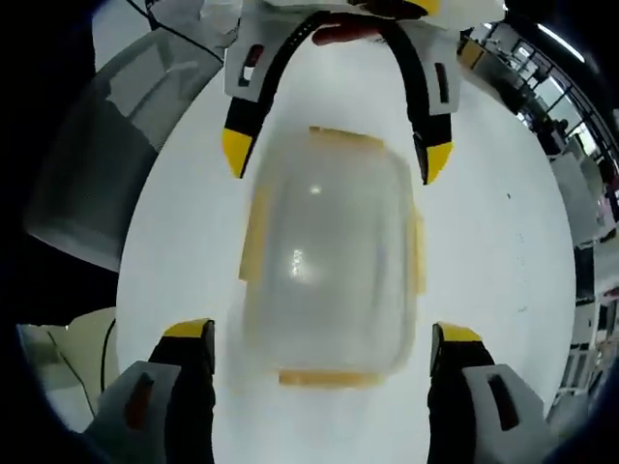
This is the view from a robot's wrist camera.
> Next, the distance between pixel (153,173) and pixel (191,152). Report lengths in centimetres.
That's roughly 6.6 centimetres.
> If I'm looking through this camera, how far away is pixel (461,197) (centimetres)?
Roughly 23.5 centimetres from the viewpoint.
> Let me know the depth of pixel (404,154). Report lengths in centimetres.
24.4 centimetres from the camera.
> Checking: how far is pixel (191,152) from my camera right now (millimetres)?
The camera is 218 millimetres from pixel (191,152).
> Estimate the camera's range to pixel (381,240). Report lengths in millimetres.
The depth is 206 millimetres.
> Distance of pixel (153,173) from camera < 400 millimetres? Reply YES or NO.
YES
